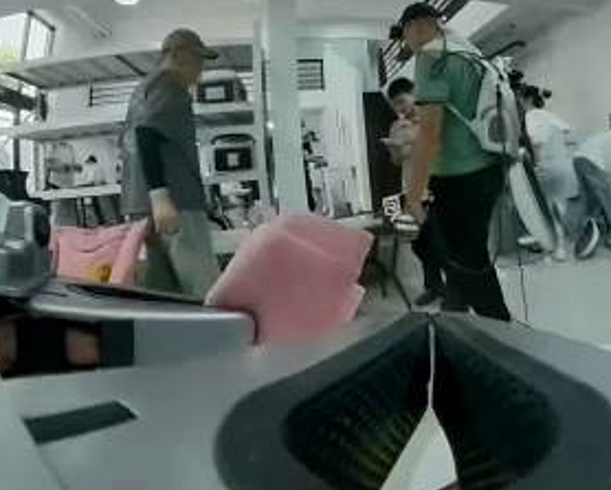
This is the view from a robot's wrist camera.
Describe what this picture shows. Past a gripper's dark ridged jaws, pink cloth is held up in a bright room where several people stand near metal shelves.
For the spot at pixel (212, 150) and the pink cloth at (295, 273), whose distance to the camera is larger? The spot at pixel (212, 150) lies farther out.
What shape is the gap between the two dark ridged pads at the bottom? A narrow upside-down V
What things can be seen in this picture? People, pink cloth, shelves, a white backpack, gripper jaws
